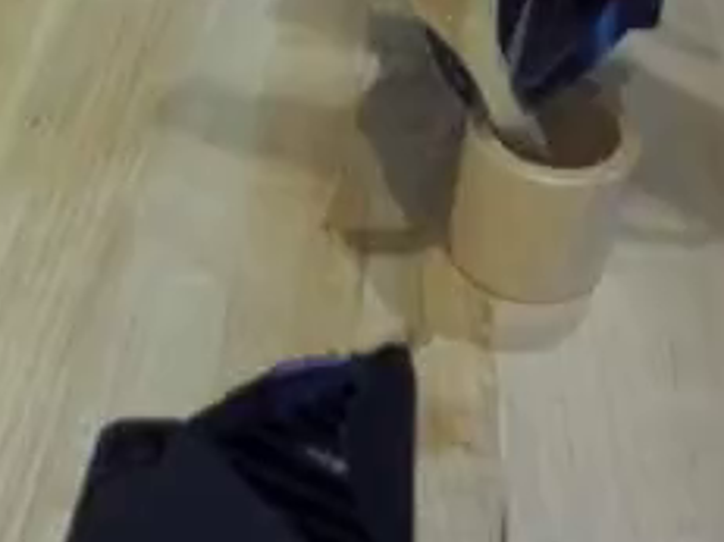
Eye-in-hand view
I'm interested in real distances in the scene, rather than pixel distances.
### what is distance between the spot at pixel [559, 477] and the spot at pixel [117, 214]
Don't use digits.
Eighteen centimetres

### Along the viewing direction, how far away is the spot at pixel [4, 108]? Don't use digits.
Forty-six centimetres

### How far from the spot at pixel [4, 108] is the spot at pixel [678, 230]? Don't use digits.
Twenty-seven centimetres

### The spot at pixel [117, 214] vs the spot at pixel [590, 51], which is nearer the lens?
The spot at pixel [590, 51]

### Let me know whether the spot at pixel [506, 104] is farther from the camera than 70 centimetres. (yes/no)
No

